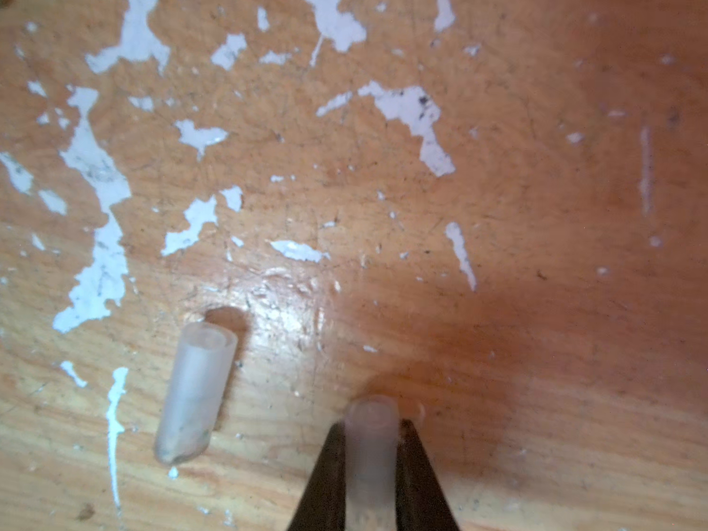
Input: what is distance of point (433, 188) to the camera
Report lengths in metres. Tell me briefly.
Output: Estimated at 0.086 m.
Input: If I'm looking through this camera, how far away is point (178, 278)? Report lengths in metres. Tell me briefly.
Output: It's roughly 0.101 m from the lens.
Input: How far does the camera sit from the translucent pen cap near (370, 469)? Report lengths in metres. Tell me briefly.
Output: The depth is 0.074 m.
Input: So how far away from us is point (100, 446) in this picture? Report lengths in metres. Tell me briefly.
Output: Close to 0.117 m.
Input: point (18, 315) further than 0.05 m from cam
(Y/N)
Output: Y
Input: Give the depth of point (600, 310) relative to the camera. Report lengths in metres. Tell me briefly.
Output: Depth: 0.086 m.
